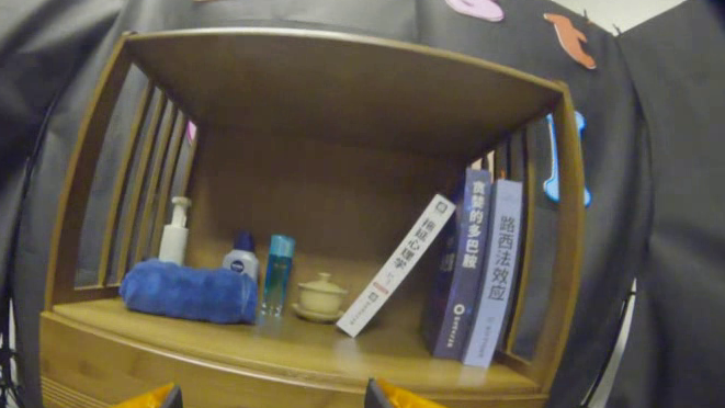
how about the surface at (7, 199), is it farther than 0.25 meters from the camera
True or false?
true
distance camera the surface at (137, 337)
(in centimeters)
25.9 centimeters
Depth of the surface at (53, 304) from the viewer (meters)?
0.251 meters
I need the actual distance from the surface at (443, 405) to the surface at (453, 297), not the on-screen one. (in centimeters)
15.9 centimeters
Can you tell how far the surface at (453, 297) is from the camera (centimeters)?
40.9 centimeters
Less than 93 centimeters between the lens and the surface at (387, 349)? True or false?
true
